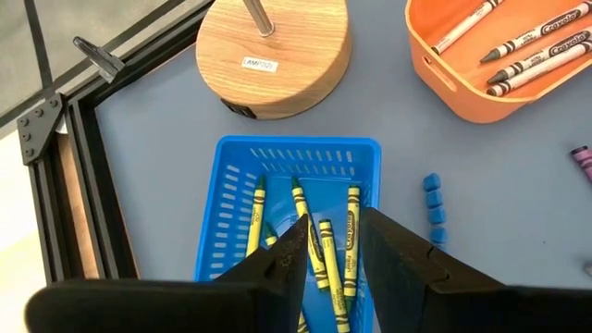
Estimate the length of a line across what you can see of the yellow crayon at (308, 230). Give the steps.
Real size ≈ 8.7 cm
Edge pixels: (295, 179), (325, 290)
Size in pixels = √((325 - 295)² + (290 - 179)²) = 115 px
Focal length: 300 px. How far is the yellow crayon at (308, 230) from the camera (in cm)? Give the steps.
Distance = focal length × real size / size in pixels = 300 × 8.7 / 115 = 22.7 cm
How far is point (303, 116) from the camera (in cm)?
26.4
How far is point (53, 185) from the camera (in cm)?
30.5
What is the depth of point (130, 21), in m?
1.565
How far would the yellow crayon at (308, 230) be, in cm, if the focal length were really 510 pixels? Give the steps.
Distance = focal length × real size / size in pixels = 510 × 8.7 / 115 = 38.6 cm
